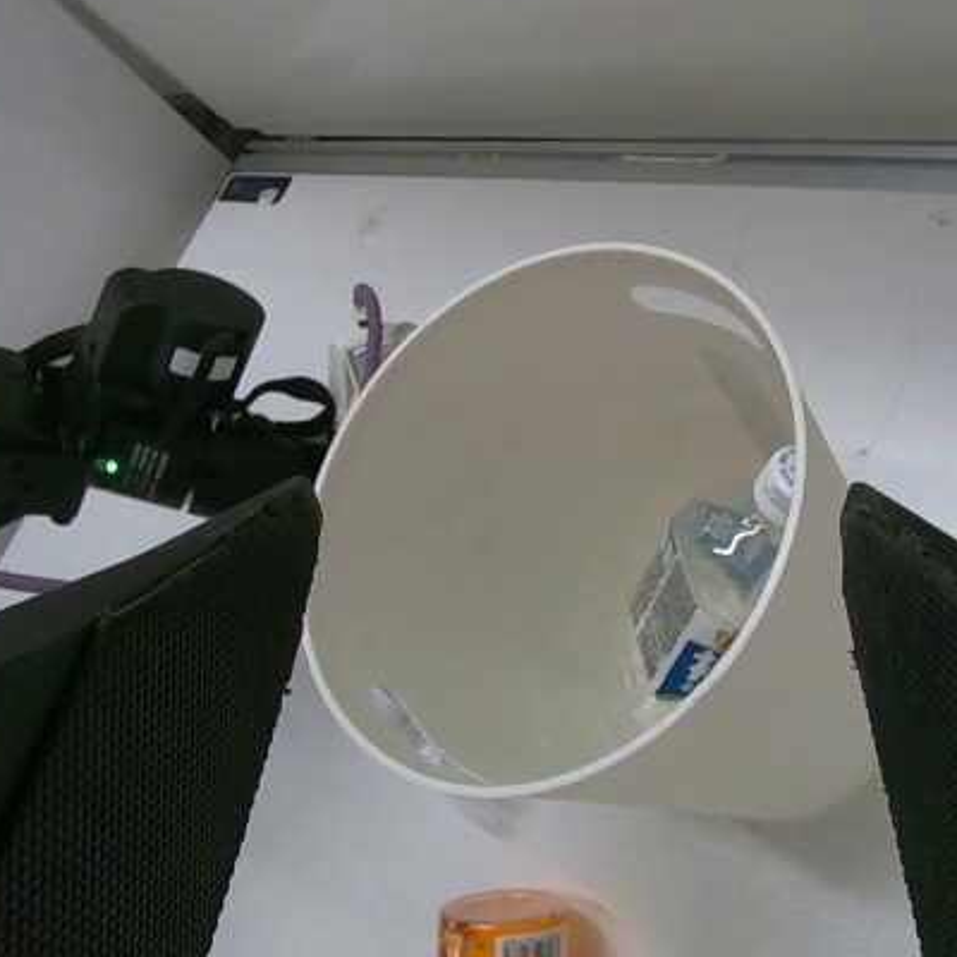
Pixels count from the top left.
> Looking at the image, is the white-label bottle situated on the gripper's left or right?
Right.
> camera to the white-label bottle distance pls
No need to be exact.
15 inches.
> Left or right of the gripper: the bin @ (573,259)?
Left.
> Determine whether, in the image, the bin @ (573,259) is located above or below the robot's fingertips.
Above.
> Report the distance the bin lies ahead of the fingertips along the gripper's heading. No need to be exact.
7 inches.
